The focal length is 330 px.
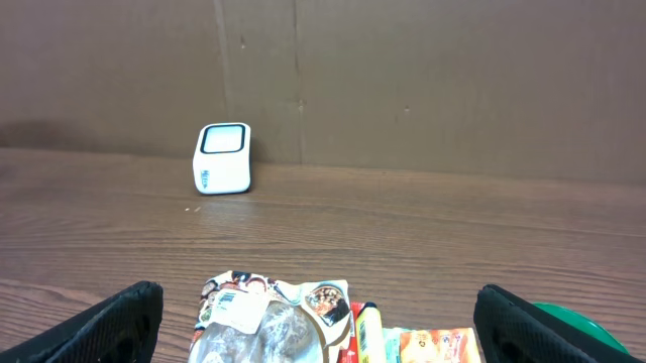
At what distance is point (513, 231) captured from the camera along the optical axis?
0.43m

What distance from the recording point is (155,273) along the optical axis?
1.226 feet

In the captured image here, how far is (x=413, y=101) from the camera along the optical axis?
562 millimetres

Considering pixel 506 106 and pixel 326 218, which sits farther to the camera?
pixel 506 106

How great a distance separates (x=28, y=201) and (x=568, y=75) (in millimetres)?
888

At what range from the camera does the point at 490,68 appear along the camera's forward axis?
0.52m

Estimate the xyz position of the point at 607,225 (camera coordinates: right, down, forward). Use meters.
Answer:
(0.391, 0.062, 0.441)

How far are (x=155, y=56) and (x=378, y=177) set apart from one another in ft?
1.58

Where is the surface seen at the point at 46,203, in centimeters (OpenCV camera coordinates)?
(-44.8, 3.8, 53.2)

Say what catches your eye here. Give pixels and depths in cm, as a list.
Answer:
- brown wall [404,81]: 55.1 cm
- bag [267,318]: 27.6 cm

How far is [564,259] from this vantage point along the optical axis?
0.38 meters

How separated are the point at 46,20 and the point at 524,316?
895 millimetres

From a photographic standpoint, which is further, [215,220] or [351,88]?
[351,88]

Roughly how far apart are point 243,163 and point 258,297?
27.5 cm

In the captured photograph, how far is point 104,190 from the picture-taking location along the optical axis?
571mm

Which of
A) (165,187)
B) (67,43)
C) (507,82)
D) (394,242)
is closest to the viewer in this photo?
(394,242)

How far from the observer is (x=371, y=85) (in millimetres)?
565

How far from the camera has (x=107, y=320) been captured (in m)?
0.07
